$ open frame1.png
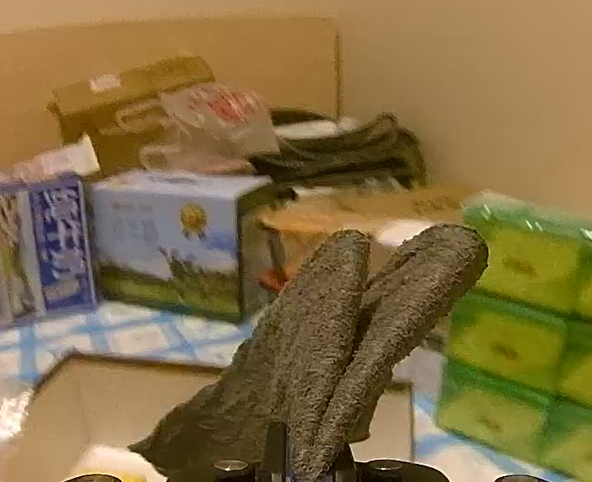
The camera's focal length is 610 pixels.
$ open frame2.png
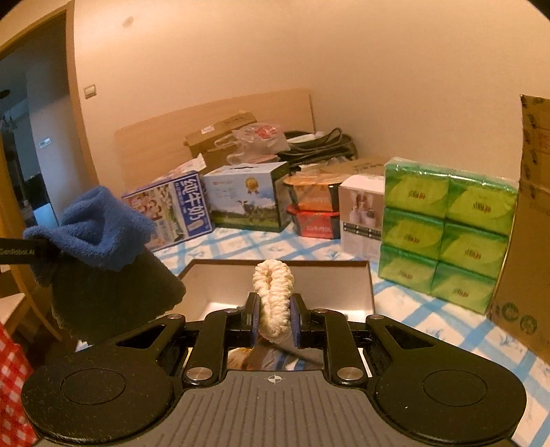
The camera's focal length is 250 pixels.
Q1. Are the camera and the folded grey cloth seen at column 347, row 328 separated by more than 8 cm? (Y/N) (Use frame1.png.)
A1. Y.

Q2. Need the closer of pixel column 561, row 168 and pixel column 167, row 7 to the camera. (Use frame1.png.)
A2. Pixel column 561, row 168 is nearer the lens.

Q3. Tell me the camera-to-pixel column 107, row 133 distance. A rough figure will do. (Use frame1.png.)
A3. The depth is 143 cm.

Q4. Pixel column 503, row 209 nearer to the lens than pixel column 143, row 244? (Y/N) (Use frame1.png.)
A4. Y.

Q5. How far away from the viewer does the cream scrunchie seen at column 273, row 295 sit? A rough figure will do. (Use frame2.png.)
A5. Around 14 cm.

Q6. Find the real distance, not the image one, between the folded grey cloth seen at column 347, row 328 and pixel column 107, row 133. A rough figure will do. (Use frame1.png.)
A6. About 142 cm.

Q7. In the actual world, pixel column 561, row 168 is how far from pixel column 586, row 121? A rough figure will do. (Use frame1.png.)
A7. Looks like 12 cm.

